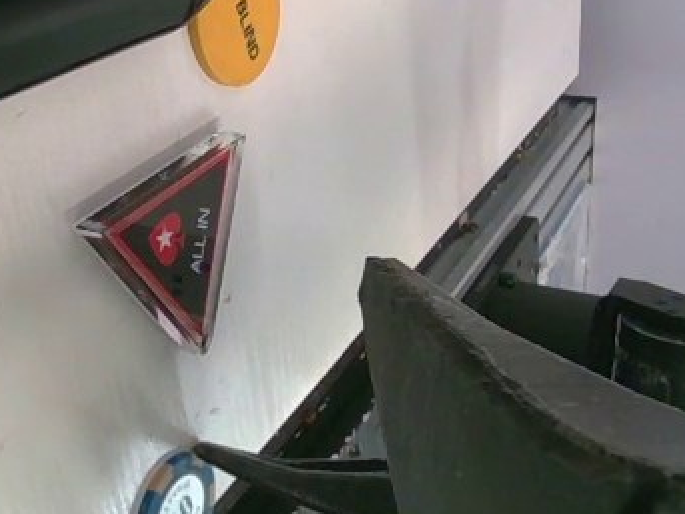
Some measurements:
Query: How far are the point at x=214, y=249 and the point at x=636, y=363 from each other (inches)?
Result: ~11.8 in
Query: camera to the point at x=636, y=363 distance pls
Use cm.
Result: ~49.0 cm
